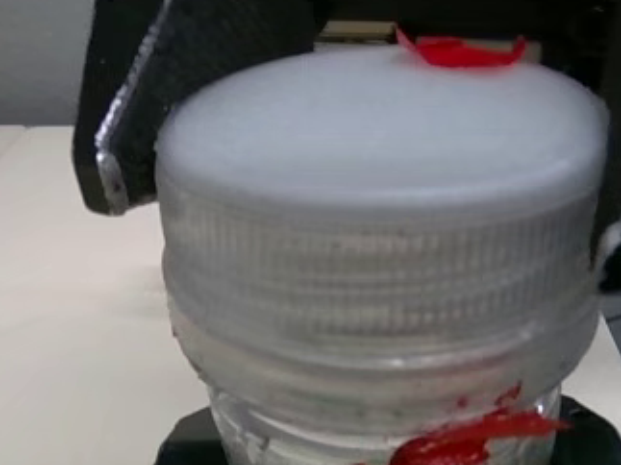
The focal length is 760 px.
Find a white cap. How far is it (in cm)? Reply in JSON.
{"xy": [339, 248], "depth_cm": 5.1}
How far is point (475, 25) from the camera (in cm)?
10.6
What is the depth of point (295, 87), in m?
0.064
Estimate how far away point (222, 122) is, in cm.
6.0
